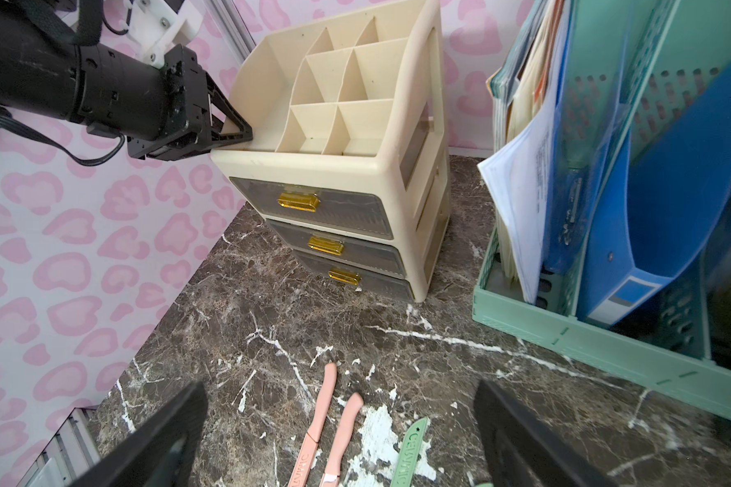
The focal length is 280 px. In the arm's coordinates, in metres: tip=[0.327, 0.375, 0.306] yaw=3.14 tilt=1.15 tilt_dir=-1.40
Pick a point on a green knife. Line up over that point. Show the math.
Green knife: at (414, 434)
Going straight down, the gripper lands at: (432, 449)
Gap right in the image ≈ -0.018 m
Gap up in the image ≈ 0.013 m
Image right, in the arm's axes = (cos(yaw), sin(yaw)) = (cos(3.14), sin(3.14)) = (-1.000, 0.002)
Image up, in the arm's axes = (-sin(yaw), cos(yaw)) = (-0.002, -1.000)
Move = gap right × image right + gap up × image up = -0.018 × (-1.000, 0.002) + 0.013 × (-0.002, -1.000) = (0.018, -0.013) m
Target = tip + move = (0.327, 0.375) + (0.018, -0.013) = (0.345, 0.362) m
Length of the move = √(0.018² + (-0.013)²) = 0.022 m
Already lined up (within 0.02 m)? 0.022 ≥ 0.02, so no
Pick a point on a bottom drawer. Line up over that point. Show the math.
Bottom drawer: at (392, 287)
Going straight down, the gripper lands at: (432, 449)
Gap right in the image ≈ -0.015 m
Gap up in the image ≈ 0.166 m
Image right, in the arm's axes = (cos(yaw), sin(yaw)) = (cos(3.14), sin(3.14)) = (-1.000, 0.002)
Image up, in the arm's axes = (-sin(yaw), cos(yaw)) = (-0.002, -1.000)
Move = gap right × image right + gap up × image up = -0.015 × (-1.000, 0.002) + 0.166 × (-0.002, -1.000) = (0.015, -0.166) m
Target = tip + move = (0.327, 0.375) + (0.015, -0.166) = (0.342, 0.209) m
Length of the move = √(0.015² + (-0.166)²) = 0.167 m
Already lined up (within 0.02 m)? 0.167 ≥ 0.02, so no
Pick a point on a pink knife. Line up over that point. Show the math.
Pink knife: at (305, 455)
Going straight down, the gripper lands at: (432, 449)
Gap right in the image ≈ -0.156 m
Gap up in the image ≈ -0.004 m
Image right, in the arm's axes = (cos(yaw), sin(yaw)) = (cos(3.14), sin(3.14)) = (-1.000, 0.002)
Image up, in the arm's axes = (-sin(yaw), cos(yaw)) = (-0.002, -1.000)
Move = gap right × image right + gap up × image up = -0.156 × (-1.000, 0.002) + (-0.004) × (-0.002, -1.000) = (0.156, 0.004) m
Target = tip + move = (0.327, 0.375) + (0.156, 0.004) = (0.483, 0.379) m
Length of the move = √(0.156² + 0.004²) = 0.156 m
Already lined up (within 0.02 m)? 0.156 ≥ 0.02, so no
